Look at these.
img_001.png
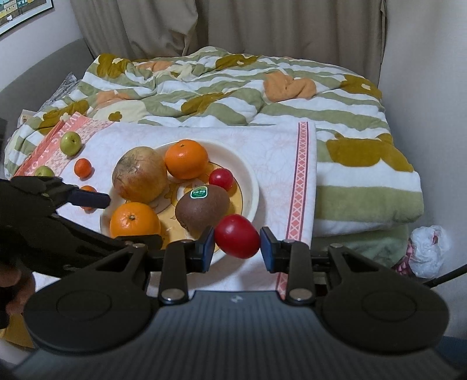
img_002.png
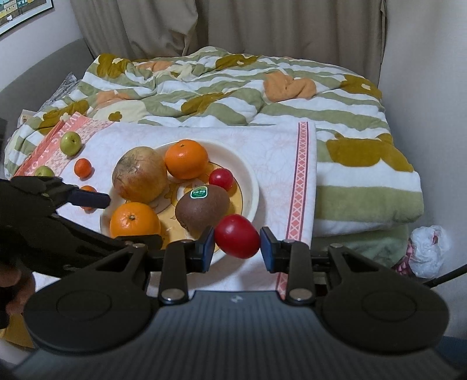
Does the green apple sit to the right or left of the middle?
left
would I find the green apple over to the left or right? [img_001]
left
